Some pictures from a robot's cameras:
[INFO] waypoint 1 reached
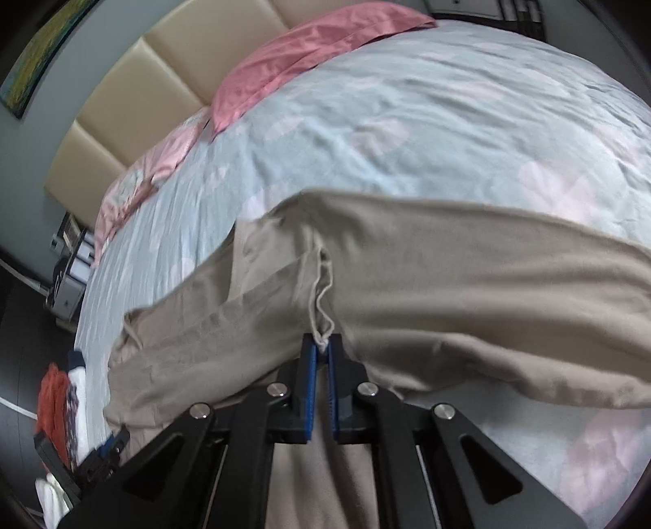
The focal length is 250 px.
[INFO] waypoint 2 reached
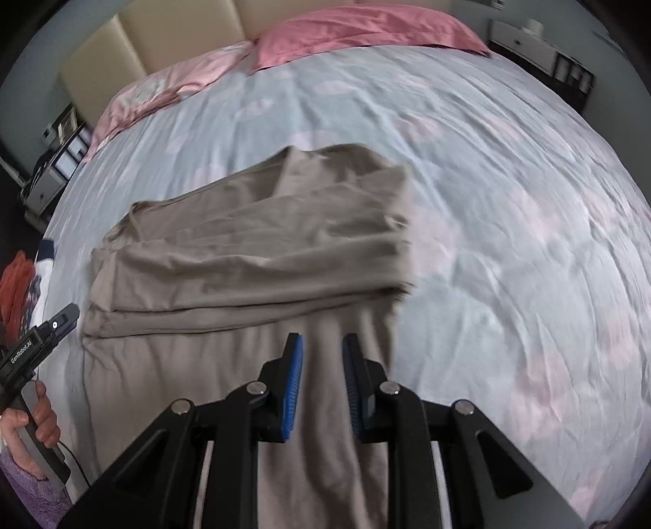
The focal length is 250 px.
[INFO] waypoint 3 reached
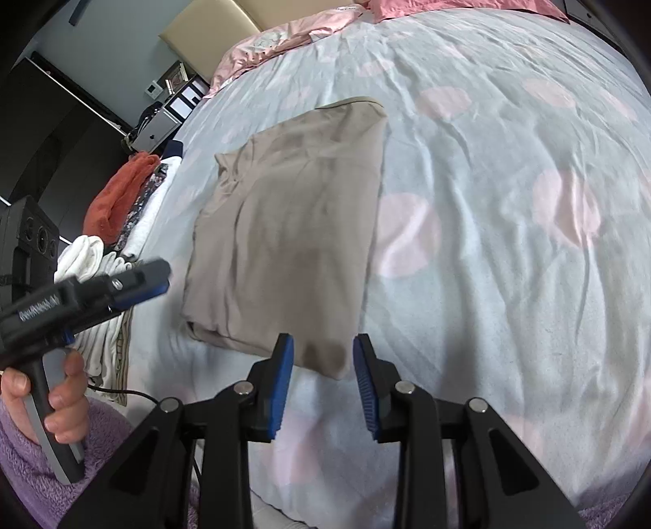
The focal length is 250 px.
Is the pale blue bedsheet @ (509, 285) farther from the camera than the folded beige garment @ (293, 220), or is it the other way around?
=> the folded beige garment
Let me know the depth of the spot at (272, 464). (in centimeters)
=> 15.6 cm
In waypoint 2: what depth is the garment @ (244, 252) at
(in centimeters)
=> 21.4 cm
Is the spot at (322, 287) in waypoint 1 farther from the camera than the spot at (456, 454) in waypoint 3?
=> yes
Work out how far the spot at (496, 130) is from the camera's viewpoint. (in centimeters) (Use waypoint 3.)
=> 16.0 cm
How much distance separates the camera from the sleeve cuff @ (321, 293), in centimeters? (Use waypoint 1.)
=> 16.6 cm
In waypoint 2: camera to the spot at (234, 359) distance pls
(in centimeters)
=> 18.0 cm
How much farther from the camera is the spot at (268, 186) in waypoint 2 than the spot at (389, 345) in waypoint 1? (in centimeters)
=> 12.8 cm
